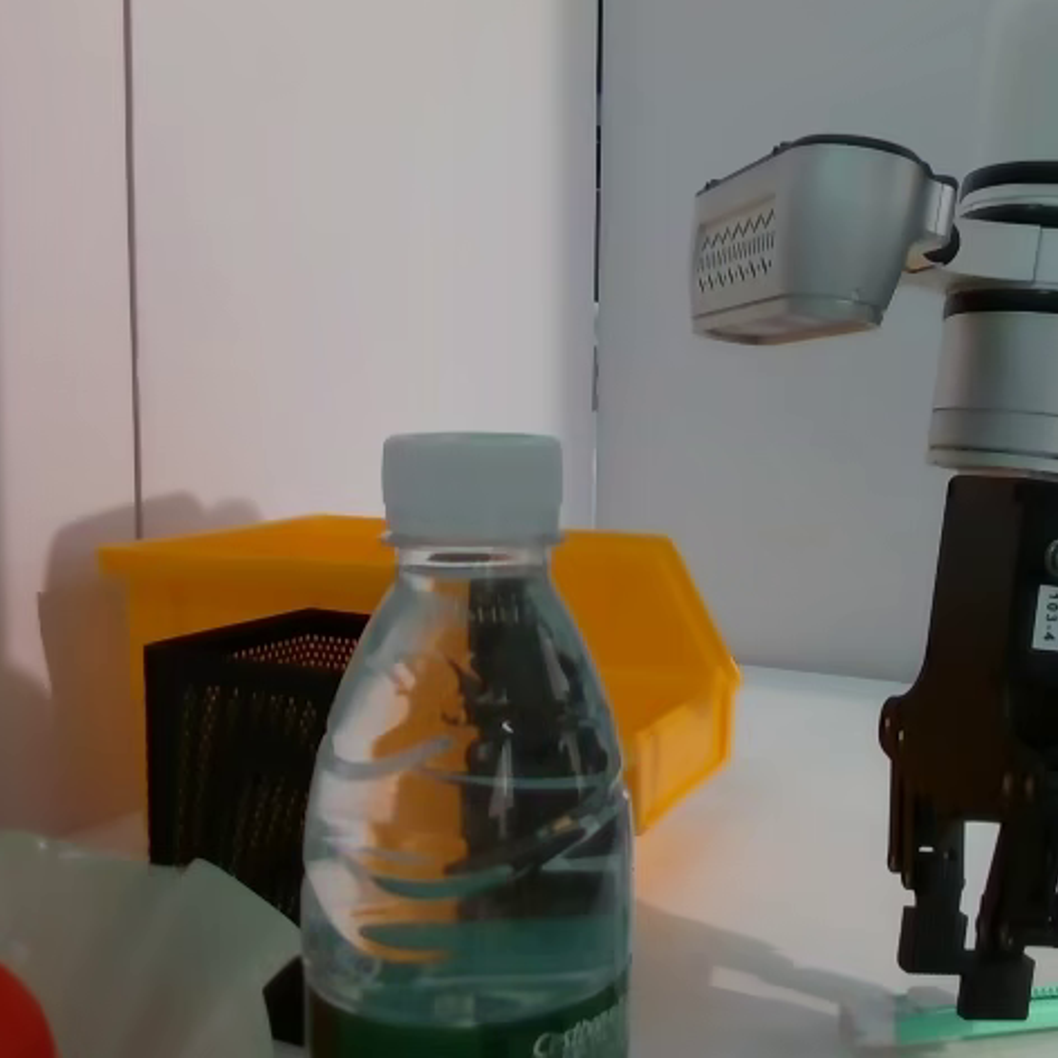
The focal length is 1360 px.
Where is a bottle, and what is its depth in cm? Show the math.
Location: (469, 812)
Edges: (321, 746), (617, 746)
Size in the image = 617 - 321 = 296 px
True size ≈ 5.1 cm
Distance = focal length · true size / size in the image = 1360 · 5.1 / 296 = 23.4 cm
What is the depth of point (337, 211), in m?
0.700
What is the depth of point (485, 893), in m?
0.221
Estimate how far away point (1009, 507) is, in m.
0.366
